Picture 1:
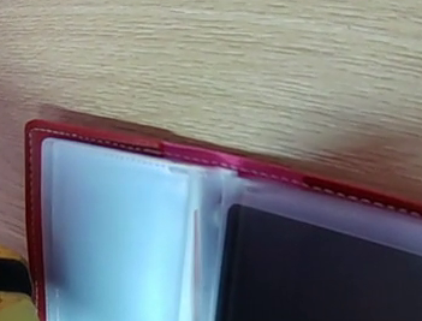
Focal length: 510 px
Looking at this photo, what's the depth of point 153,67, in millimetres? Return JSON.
{"estimate_mm": 144}
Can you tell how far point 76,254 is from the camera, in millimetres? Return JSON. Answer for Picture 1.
{"estimate_mm": 161}
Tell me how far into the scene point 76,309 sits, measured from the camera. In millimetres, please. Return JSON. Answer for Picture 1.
{"estimate_mm": 165}
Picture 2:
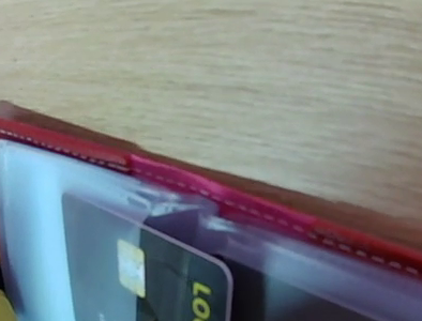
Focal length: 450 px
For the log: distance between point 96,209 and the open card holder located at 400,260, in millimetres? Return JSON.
{"estimate_mm": 67}
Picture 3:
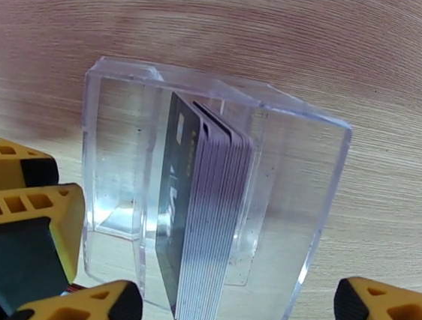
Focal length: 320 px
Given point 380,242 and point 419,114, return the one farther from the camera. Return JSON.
{"estimate": "point 380,242"}
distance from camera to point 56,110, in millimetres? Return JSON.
{"estimate_mm": 169}
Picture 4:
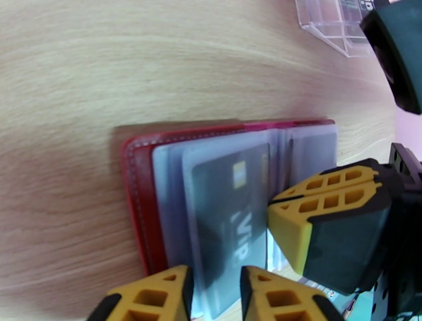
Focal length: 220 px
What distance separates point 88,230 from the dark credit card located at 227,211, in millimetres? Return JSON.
{"estimate_mm": 61}
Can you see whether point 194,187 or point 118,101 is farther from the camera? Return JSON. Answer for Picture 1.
{"estimate": "point 118,101"}
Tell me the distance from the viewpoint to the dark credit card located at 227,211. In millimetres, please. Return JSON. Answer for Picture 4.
{"estimate_mm": 100}
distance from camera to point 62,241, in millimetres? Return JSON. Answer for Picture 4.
{"estimate_mm": 67}
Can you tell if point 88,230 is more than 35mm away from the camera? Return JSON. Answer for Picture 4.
{"estimate": true}
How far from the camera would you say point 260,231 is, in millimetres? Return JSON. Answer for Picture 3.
{"estimate_mm": 179}
